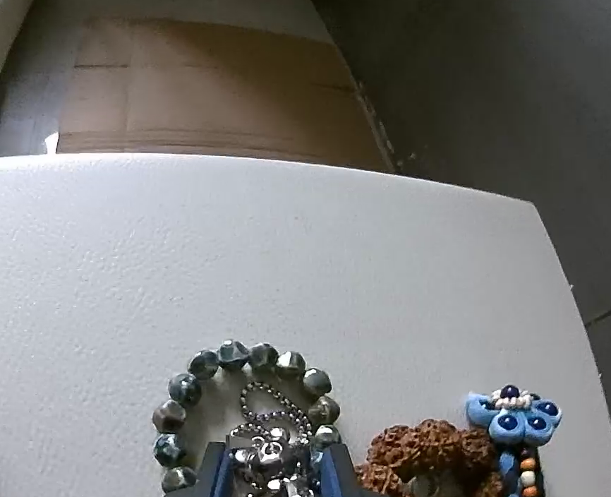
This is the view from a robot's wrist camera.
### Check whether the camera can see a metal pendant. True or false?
True

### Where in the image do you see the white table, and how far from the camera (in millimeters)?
(102, 278), 131 mm

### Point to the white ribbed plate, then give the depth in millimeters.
I don't see the white ribbed plate anywhere in the frame.

